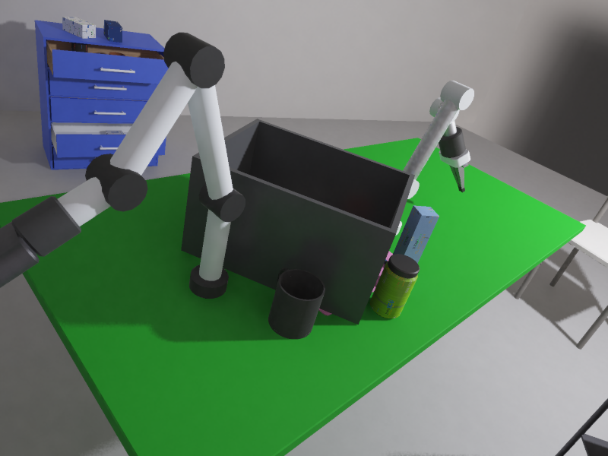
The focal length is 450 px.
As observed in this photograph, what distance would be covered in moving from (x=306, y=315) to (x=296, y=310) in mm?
23

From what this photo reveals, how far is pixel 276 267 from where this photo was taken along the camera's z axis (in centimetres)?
90.0

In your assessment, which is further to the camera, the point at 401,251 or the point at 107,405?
the point at 401,251

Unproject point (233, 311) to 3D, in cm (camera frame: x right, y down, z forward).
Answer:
(-13.1, 15.7, 84.8)

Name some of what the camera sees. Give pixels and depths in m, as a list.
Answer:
- mug (293, 310): 0.789 m
- jar (394, 286): 0.889 m

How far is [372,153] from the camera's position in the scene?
5.682ft

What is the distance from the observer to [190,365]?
0.724 meters

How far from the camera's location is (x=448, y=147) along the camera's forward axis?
1286 millimetres

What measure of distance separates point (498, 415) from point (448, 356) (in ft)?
0.985

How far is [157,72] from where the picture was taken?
233.5cm

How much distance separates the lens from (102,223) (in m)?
0.978

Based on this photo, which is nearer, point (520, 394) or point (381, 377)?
point (381, 377)

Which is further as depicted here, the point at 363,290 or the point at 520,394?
the point at 520,394

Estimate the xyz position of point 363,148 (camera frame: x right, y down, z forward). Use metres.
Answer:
(0.231, -0.307, 1.757)

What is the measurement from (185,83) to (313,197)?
1.930ft

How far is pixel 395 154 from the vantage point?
5.860ft

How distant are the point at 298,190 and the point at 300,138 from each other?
13.3 cm

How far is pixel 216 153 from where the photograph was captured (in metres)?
0.689
